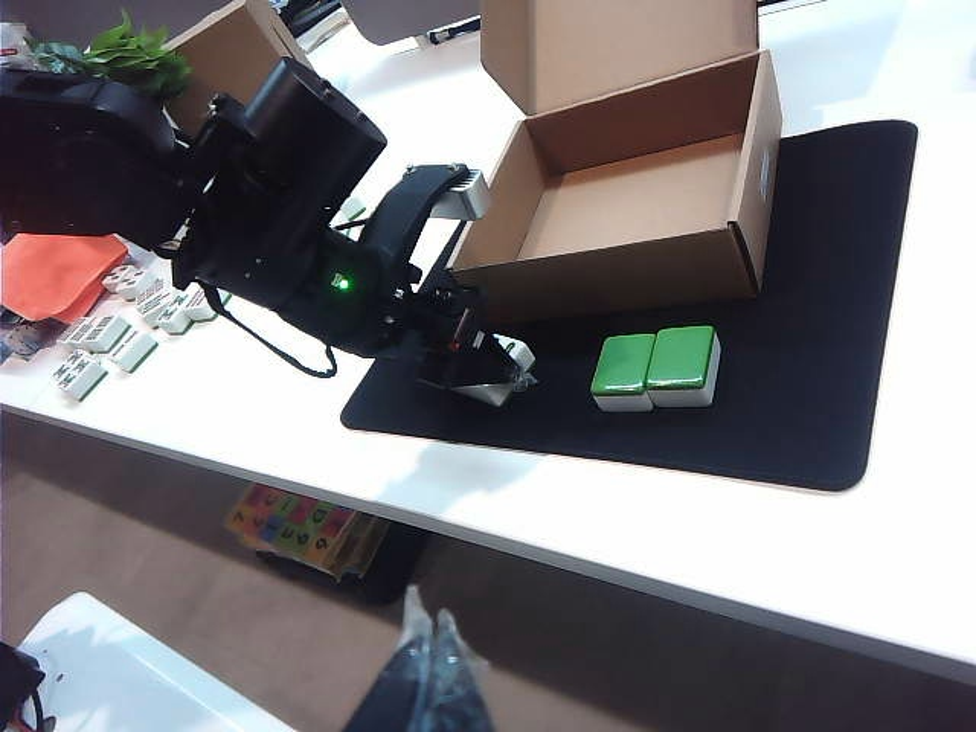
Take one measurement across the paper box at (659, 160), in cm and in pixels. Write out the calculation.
Physical size: about 20.8 cm
Endpoints: (500, 160), (775, 160)
Size in the image = 775 - 500 = 275 px
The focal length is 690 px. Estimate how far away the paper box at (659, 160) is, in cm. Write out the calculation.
Depth = focal length * physical size / size in the image = 690 * 20.8 / 275 = 52.2 cm
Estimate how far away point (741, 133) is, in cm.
53.3
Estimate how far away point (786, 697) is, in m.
0.951
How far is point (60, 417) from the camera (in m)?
0.772
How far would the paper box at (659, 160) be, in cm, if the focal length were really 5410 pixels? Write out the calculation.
Depth = focal length * physical size / size in the image = 5410 * 20.8 / 275 = 409.2 cm
